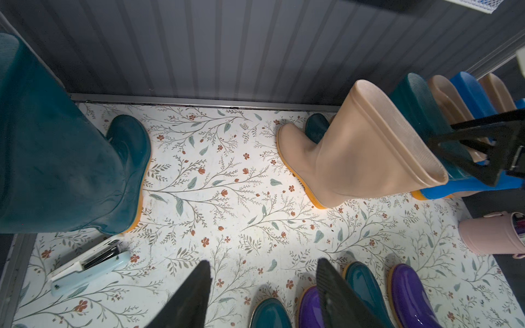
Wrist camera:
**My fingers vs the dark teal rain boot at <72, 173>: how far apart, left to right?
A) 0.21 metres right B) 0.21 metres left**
B) 0.21 metres left

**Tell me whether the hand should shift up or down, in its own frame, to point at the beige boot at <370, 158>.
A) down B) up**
A) down

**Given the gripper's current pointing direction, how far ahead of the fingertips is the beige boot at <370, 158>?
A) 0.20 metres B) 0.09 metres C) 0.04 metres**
A) 0.20 metres

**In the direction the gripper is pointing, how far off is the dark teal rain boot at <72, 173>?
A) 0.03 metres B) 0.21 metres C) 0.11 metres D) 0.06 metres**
C) 0.11 metres

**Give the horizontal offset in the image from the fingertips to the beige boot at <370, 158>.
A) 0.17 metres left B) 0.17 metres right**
B) 0.17 metres right

